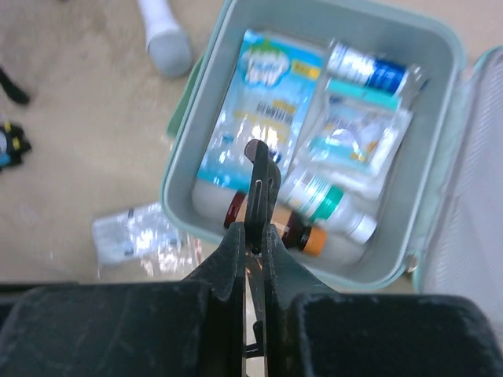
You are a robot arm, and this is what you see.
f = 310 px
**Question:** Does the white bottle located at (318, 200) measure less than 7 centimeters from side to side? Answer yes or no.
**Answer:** Yes

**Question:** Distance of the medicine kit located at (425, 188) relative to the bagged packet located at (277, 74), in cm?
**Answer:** Approximately 19.4 centimeters.

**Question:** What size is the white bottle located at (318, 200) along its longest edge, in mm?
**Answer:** Around 99 millimeters long.

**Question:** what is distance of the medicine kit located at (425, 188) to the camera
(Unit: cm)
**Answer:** About 26.6 centimeters from the camera.

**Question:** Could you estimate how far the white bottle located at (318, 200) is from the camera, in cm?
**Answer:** Around 29.8 centimeters.

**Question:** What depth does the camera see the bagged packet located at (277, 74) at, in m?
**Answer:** I'd say 0.341 meters.

